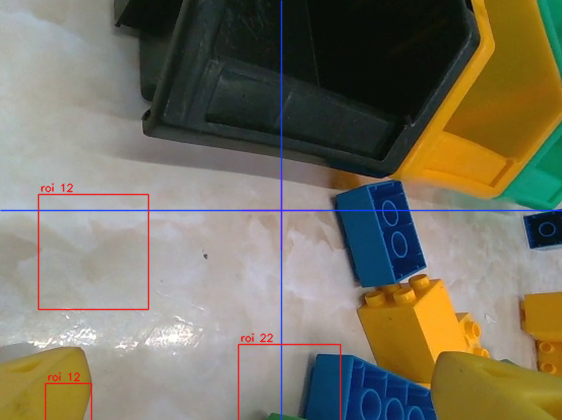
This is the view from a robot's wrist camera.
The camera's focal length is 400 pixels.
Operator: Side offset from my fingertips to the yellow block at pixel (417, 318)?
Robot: Right: 69 millimeters
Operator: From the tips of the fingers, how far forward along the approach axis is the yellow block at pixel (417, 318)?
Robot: About 71 millimeters
